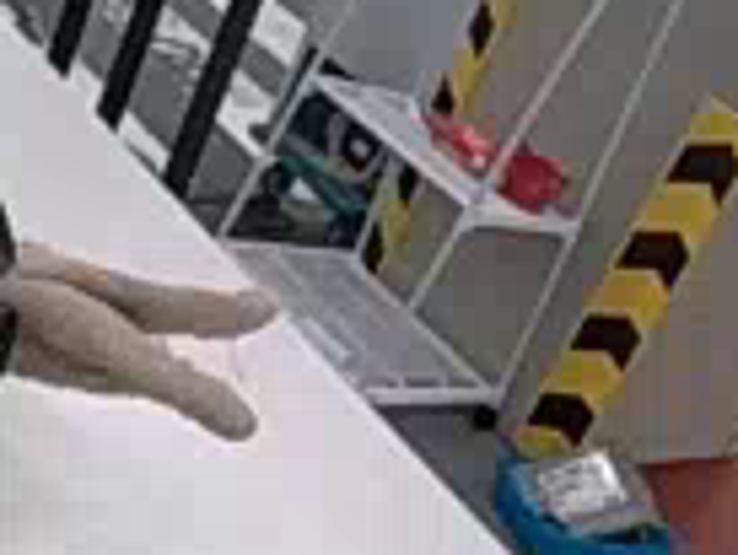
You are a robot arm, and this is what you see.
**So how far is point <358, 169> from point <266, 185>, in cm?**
29.2 centimetres or so.

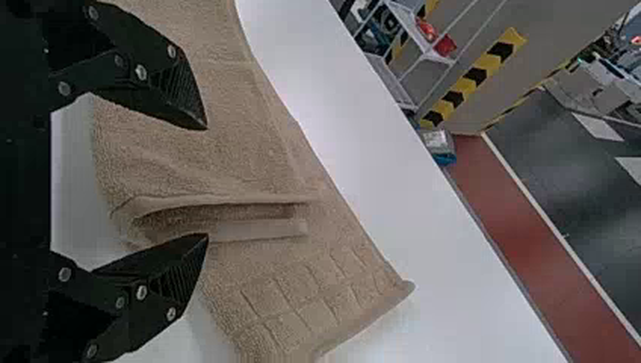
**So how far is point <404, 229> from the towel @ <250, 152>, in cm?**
19.2 centimetres or so.

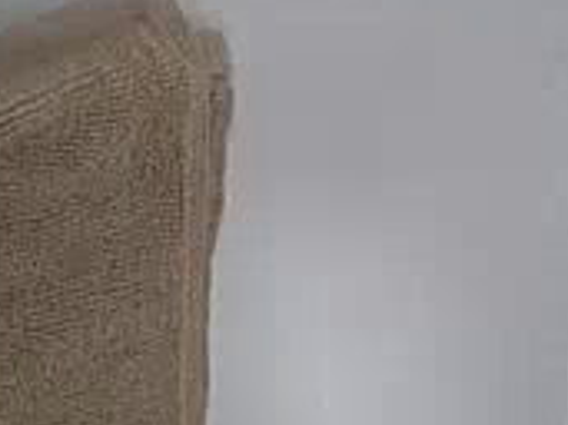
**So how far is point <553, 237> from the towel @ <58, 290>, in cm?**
22.9 centimetres or so.

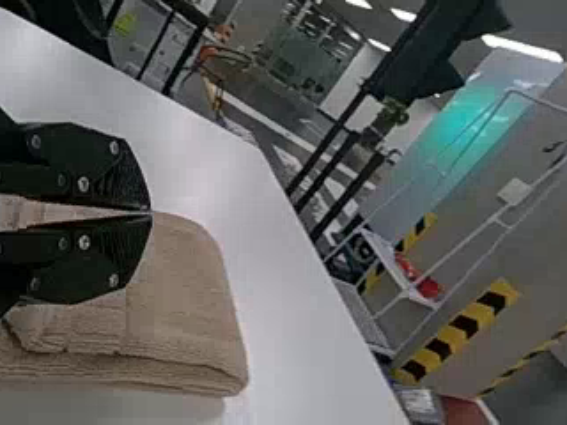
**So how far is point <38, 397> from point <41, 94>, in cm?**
43.4 centimetres or so.

